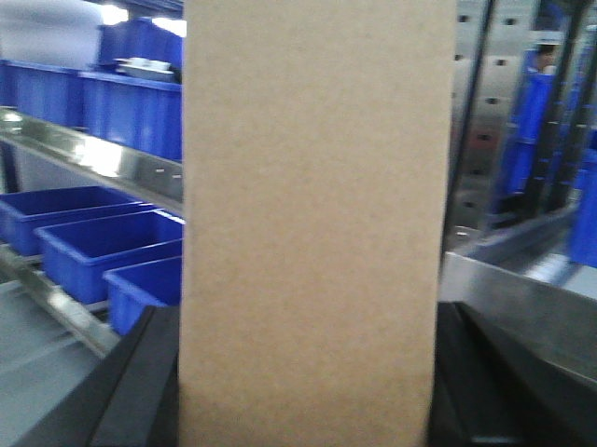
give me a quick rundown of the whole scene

A plain tan item fills the middle of the view, with dark gripper parts on either side of its lower end. Behind it are blue bins on the left, some down low and others up on a metal ledge. The right side has metal panels, dark uprights and more blue items, all out of focus.

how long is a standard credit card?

A standard credit card is about 85.6 mm long.

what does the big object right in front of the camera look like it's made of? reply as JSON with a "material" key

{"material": "cardboard"}

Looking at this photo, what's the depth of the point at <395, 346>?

0.084 m from the camera.

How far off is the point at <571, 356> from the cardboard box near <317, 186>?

Just about 0.541 m.

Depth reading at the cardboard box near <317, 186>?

0.081 m from the camera.

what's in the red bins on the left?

Those bins are blue, not red.

